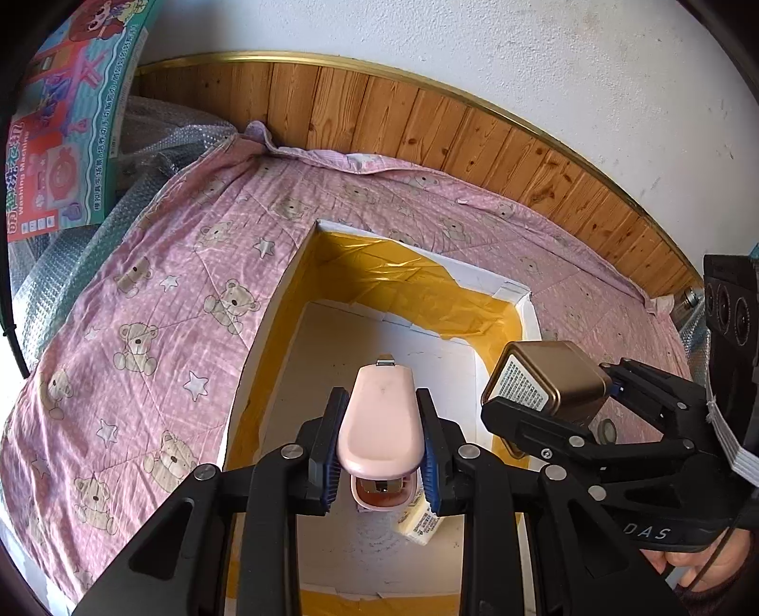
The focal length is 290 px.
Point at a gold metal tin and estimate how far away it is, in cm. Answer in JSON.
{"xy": [554, 375], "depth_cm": 11.3}
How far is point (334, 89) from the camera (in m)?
0.392
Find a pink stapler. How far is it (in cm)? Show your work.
Pixel: (380, 427)
Opposite edges: (338, 432), (423, 432)
Size in pixels = 423 - 338 = 85 px
Actual size ~ 2.7 cm
Distance = focal length * actual size / size in pixels = 290 * 2.7 / 85 = 9.2 cm
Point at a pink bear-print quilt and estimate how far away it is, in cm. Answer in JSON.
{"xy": [143, 294], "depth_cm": 25.5}
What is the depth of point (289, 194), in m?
0.417
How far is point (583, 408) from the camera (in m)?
0.113
